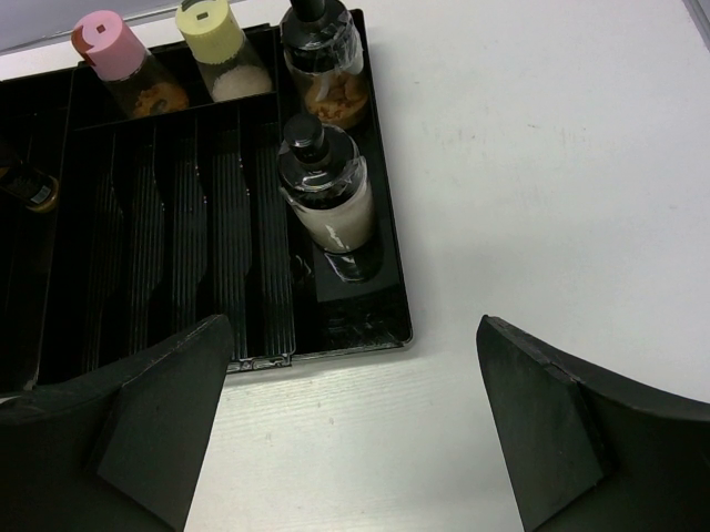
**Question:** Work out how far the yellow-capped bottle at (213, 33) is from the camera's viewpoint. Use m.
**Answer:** About 0.352 m.

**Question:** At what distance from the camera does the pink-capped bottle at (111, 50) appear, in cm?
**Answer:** About 36.1 cm.

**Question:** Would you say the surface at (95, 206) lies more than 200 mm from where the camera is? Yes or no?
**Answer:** Yes.

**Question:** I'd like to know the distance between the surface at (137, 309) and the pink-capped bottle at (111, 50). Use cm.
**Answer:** About 22.2 cm.

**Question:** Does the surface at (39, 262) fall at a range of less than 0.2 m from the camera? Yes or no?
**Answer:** No.

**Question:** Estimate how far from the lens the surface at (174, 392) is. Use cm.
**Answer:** About 10.7 cm.

